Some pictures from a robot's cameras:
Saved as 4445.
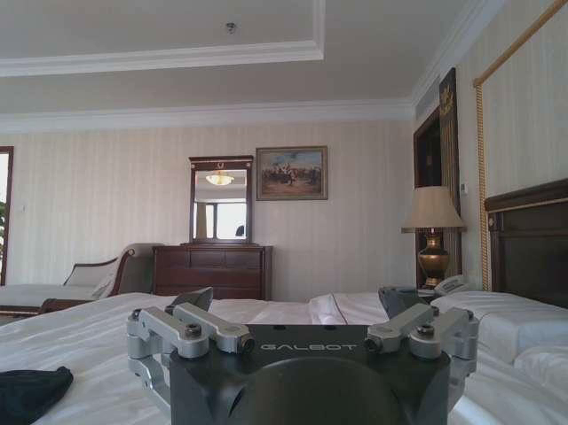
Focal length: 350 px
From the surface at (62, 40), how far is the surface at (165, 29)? 0.91 m.
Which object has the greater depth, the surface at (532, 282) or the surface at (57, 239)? The surface at (57, 239).
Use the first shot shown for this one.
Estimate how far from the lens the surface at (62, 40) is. 2.85 m.
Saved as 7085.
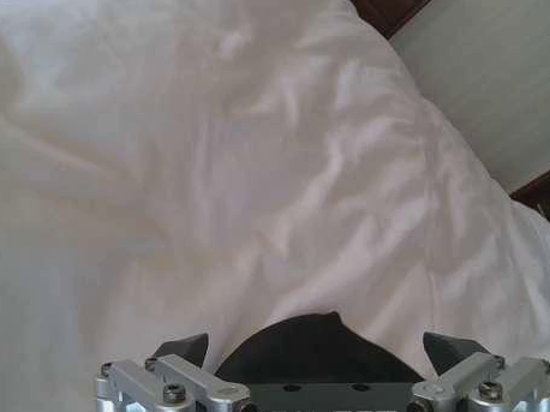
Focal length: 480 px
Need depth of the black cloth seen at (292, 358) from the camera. 0.33 m.
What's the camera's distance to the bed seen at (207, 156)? 0.39 m.
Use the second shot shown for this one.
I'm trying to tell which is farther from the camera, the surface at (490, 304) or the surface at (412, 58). The surface at (412, 58).
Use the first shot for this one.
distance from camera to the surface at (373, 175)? 3.77 m.
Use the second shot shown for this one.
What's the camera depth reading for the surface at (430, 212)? 0.71 m.
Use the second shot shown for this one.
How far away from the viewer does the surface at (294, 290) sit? 0.39 m.
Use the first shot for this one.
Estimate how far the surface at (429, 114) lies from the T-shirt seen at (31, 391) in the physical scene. 3.44 m.
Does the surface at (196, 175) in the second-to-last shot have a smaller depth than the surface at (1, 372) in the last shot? No.
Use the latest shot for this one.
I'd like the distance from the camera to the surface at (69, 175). 0.26 m.
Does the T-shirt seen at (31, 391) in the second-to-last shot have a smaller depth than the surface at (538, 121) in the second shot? Yes.
